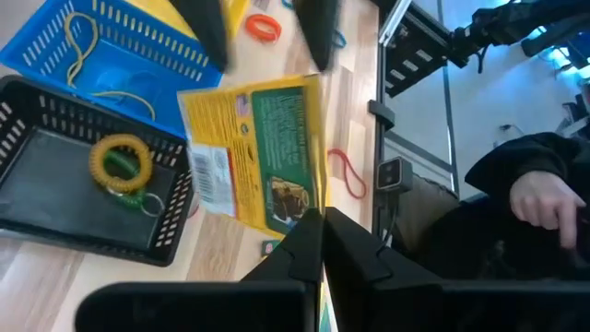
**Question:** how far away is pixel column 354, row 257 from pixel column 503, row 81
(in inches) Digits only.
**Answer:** 159.0

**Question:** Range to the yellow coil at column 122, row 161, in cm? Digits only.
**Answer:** 28.0

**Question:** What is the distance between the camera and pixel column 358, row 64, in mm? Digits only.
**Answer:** 541

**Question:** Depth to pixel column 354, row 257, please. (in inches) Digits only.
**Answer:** 2.7

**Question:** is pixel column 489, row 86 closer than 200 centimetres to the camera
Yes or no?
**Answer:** no

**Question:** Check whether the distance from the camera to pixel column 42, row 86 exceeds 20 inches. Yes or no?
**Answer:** no

